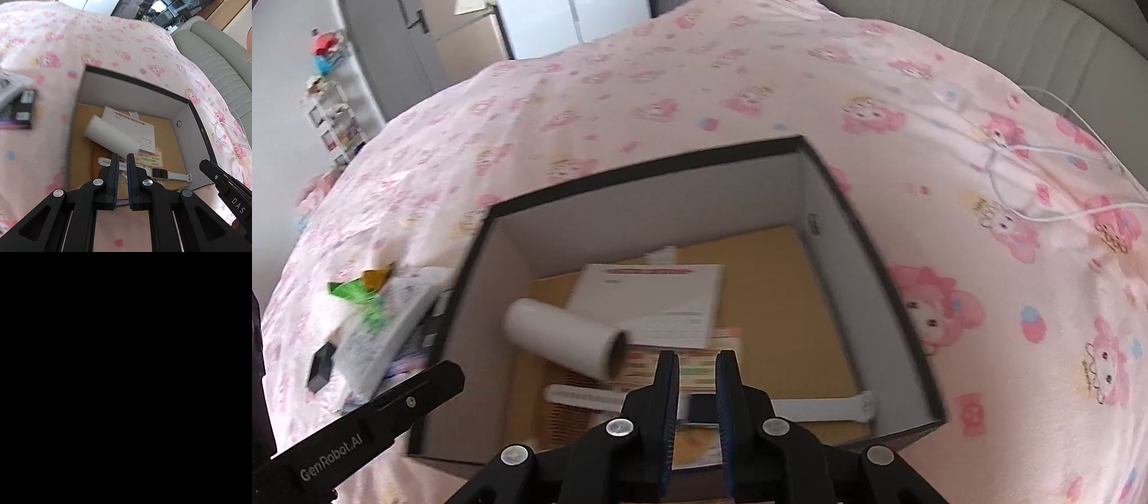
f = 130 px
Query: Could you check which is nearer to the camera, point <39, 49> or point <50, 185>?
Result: point <50, 185>
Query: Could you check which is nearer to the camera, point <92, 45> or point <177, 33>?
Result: point <92, 45>
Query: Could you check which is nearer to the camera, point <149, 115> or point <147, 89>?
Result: point <147, 89>
